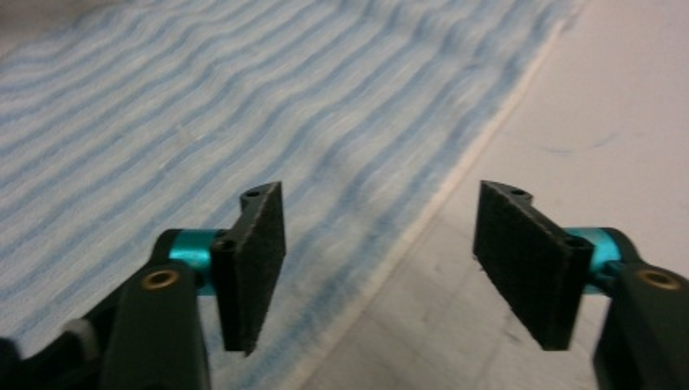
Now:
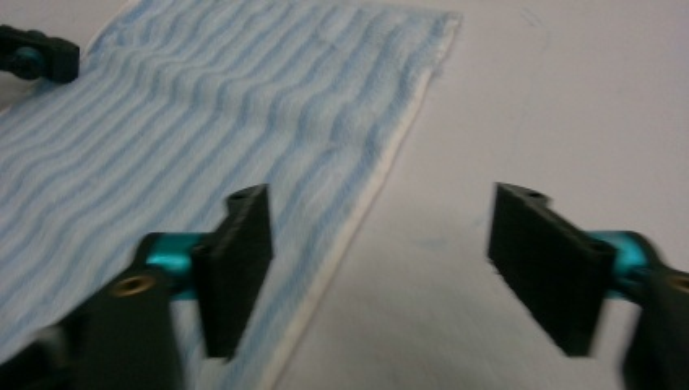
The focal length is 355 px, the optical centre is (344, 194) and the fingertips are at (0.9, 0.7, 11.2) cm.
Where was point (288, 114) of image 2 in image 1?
[436, 31]
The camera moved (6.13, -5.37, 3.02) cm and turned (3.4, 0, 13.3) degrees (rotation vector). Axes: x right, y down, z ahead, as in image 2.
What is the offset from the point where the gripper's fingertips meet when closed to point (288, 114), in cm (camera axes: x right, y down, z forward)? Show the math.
Match in image 1: (436, 31)
Lens distortion: small
Corrected for the turn = (436, 31) rotated by (-3.4, 0, -13.3) degrees = (397, 40)
Disparity in x = 397 - 288 = 109 px
Pixels from centre = 397 - 344 = 53 px
Depth = (focal length * move right - pixels from centre * move ahead) / disparity = (355 * 6.13 - 53 * 3.02) / 109 = (2176.15 - 160.06) / 109 = 2016.09 / 109 = 18.5 cm
Right of the camera = (x - centre x) * depth / focal length = (288 - 344) * 18.5 / 355 = -2.9 cm
Down from the camera = (y - centre y) * depth / focal length = (114 - 194) * 18.5 / 355 = -4.2 cm
Offset = (right, down, depth) - fingertips = (-2.9, -4.2, 18.5) - (0.9, 0.7, 11.2) = (-3.8, -4.9, 7.3) cm
Between the fingers? no
